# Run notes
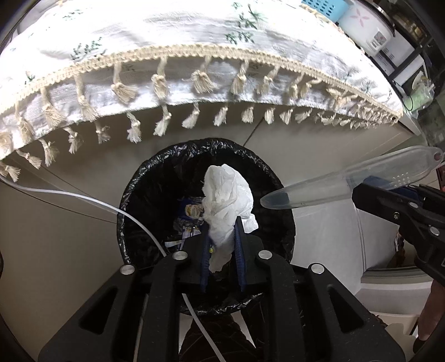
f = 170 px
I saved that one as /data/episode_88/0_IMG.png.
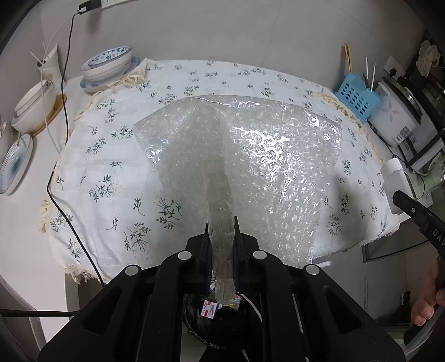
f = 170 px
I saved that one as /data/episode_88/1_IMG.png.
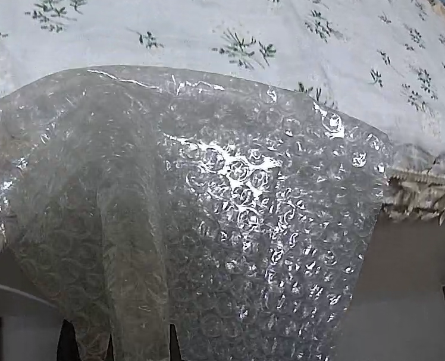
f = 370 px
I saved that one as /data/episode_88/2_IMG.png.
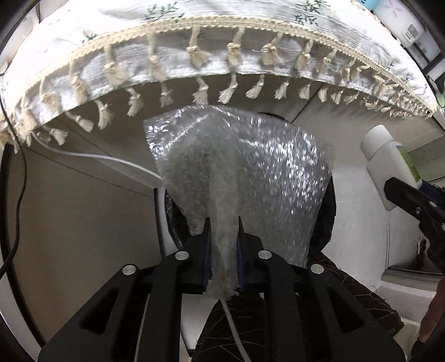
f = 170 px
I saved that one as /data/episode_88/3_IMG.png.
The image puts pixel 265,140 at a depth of 15.4 cm.
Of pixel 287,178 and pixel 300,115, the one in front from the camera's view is pixel 287,178.
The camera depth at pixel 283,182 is 15.2 cm.
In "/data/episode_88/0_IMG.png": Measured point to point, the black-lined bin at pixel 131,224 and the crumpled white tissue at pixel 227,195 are 19.4 cm apart.
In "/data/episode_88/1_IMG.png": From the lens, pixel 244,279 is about 6.6 cm away.
